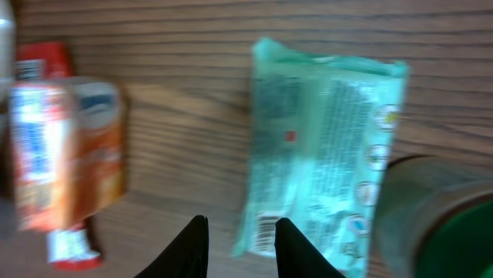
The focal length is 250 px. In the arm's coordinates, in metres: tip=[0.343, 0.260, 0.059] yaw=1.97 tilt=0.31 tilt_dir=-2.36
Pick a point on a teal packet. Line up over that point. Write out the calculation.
Teal packet: pixel (327, 97)
Where the gripper would land: (253, 190)
Offset right in the image ≈ 0.035 m
Offset up in the image ≈ 0.050 m
Image right, in the arm's axes = (cos(yaw), sin(yaw)) = (cos(1.97), sin(1.97)) = (-0.389, 0.921)
Image up, in the arm's axes = (-sin(yaw), cos(yaw)) = (-0.921, -0.389)
Move = offset right × image right + offset up × image up = 0.035 × (-0.389, 0.921) + 0.050 × (-0.921, -0.389) = (-0.060, 0.013) m
Goal = tip + move = (0.343, 0.260) + (-0.060, 0.013) = (0.283, 0.273) m
Length of the move = √((-0.060)² + 0.013²) = 0.061 m
Lined up before moving (within 0.02 m)? 0.061 ≥ 0.02, so no
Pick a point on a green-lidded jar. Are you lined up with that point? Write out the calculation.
Green-lidded jar: pixel (434, 225)
Where the gripper would land: (253, 190)
Offset right in the image ≈ 0.070 m
Offset up in the image ≈ 0.004 m
Image right, in the arm's axes = (cos(yaw), sin(yaw)) = (cos(1.97), sin(1.97)) = (-0.389, 0.921)
Image up, in the arm's axes = (-sin(yaw), cos(yaw)) = (-0.921, -0.389)
Move = offset right × image right + offset up × image up = 0.070 × (-0.389, 0.921) + 0.004 × (-0.921, -0.389) = (-0.031, 0.063) m
Goal = tip + move = (0.343, 0.260) + (-0.031, 0.063) = (0.312, 0.323) m
Length of the move = √((-0.031)² + 0.063²) = 0.070 m
Lined up (within 0.02 m)? 0.070 ≥ 0.02, so no
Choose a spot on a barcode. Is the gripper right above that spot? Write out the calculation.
Barcode: pixel (29, 66)
Where the gripper would land: (253, 190)
Offset right in the image ≈ -0.147 m
Offset up in the image ≈ 0.070 m
Image right, in the arm's axes = (cos(yaw), sin(yaw)) = (cos(1.97), sin(1.97)) = (-0.389, 0.921)
Image up, in the arm's axes = (-sin(yaw), cos(yaw)) = (-0.921, -0.389)
Move = offset right × image right + offset up × image up = -0.147 × (-0.389, 0.921) + 0.070 × (-0.921, -0.389) = (-0.007, -0.163) m
Goal = tip + move = (0.343, 0.260) + (-0.007, -0.163) = (0.336, 0.097) m
Length of the move = √((-0.007)² + (-0.163)²) = 0.163 m
Lined up (within 0.02 m)? 0.163 ≥ 0.02, so no
